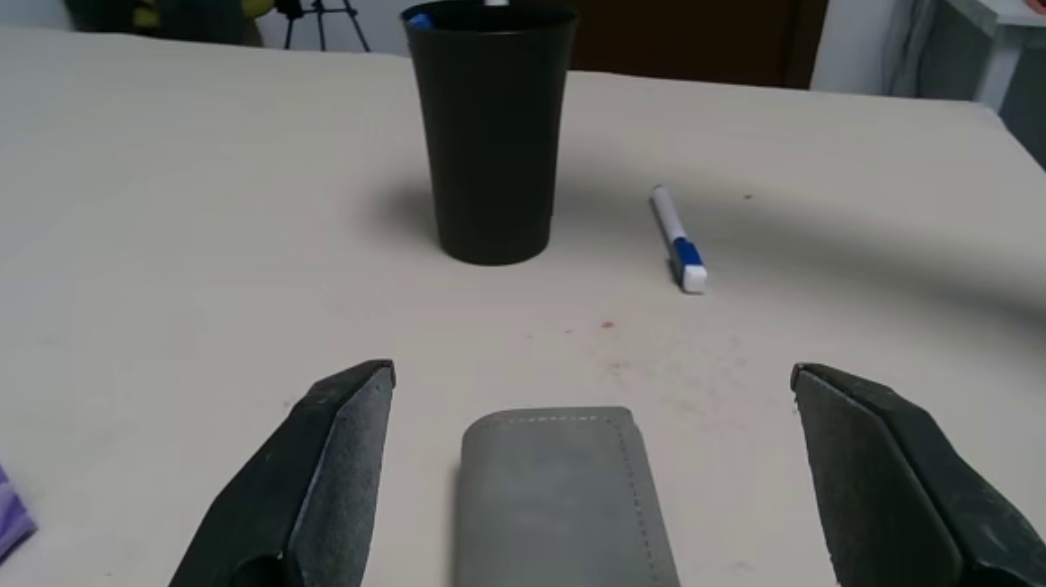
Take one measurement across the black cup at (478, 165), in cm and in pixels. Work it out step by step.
Physical span ≈ 12.8 cm
Edge pixels: (471, 261), (490, 6)
Span in pixels = √((490 − 471)² + (261 − 6)²) = 256 px
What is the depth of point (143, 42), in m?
0.793
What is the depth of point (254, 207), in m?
0.418
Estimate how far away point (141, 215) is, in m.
0.408
